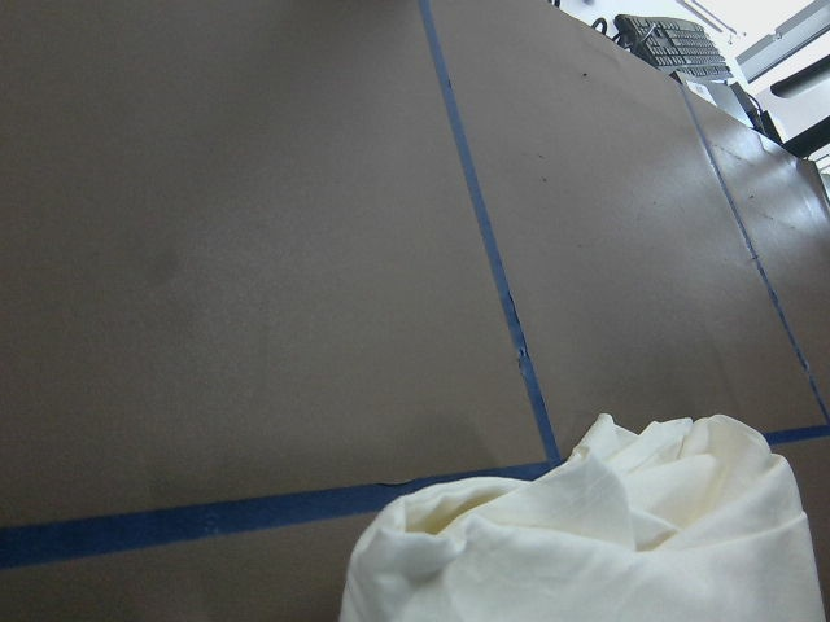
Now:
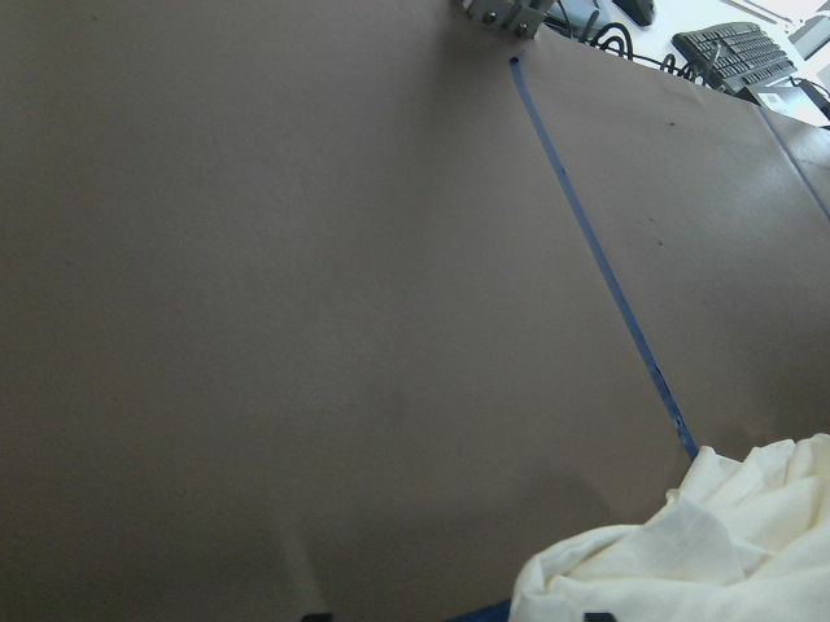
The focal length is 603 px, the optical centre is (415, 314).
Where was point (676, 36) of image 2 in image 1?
[619, 16]
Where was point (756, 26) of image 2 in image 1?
[701, 28]
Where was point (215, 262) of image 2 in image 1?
out of view
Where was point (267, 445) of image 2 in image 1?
out of view
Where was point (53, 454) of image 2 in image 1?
out of view
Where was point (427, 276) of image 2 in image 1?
[250, 142]
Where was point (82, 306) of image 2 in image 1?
out of view
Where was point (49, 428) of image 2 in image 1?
out of view
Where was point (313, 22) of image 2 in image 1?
out of view
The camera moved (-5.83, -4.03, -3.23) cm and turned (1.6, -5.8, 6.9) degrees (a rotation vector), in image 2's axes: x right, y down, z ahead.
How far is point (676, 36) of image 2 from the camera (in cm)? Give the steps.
Same point in image 1: (619, 16)
Lens distortion: small
Without the rotation = (619, 16) rotated by (-1.6, 5.8, -6.9) degrees = (648, 0)
Shift in y = 0 − 36 = -36 px
Pixels from centre = 0 − 314 = -314 px
Depth = (focal length × move down − pixels from centre × move ahead) / shift = (603 × (-4.03) − (-314) × (-3.23)) / (-36) = (-2430.09 − 1014.22) / (-36) = -3444.31 / (-36) = 95.7 cm
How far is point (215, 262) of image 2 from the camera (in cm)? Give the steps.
Same point in image 1: out of view, so can't triangulate
Depth by eye ≈ 24.6 cm
